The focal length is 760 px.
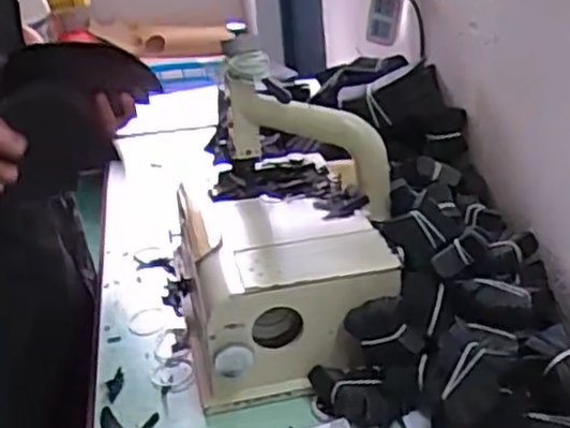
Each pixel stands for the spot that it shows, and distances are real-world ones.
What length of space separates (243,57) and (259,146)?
0.137 metres

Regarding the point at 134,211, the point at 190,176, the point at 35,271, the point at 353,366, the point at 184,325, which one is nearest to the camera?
the point at 353,366

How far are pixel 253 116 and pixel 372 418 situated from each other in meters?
0.407

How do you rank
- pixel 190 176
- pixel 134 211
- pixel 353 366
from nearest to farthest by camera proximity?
pixel 353 366, pixel 134 211, pixel 190 176

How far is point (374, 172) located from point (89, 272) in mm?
512

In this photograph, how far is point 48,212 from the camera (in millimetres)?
1056

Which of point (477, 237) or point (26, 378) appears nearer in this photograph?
point (477, 237)

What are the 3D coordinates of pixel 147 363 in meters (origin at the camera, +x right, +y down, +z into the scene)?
(-0.166, 0.180, 0.920)

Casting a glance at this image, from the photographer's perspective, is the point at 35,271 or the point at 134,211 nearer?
the point at 35,271

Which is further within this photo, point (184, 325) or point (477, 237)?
point (184, 325)

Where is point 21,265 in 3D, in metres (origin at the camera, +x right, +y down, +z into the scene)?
(-0.383, 0.075, 1.117)

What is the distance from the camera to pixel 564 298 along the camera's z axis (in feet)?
2.788

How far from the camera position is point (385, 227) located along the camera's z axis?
0.887 meters

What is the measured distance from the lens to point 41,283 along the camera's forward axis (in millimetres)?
1134

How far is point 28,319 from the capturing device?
1.165 metres

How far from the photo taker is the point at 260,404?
2.784ft

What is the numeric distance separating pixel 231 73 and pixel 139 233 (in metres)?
0.358

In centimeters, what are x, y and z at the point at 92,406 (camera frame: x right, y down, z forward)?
(-22.1, 22.0, 87.9)

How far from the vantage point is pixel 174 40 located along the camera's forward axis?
2810mm

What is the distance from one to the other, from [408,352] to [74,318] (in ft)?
1.876

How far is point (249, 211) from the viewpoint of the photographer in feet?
3.203

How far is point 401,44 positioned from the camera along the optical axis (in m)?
1.227

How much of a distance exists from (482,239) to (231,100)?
35.2 cm
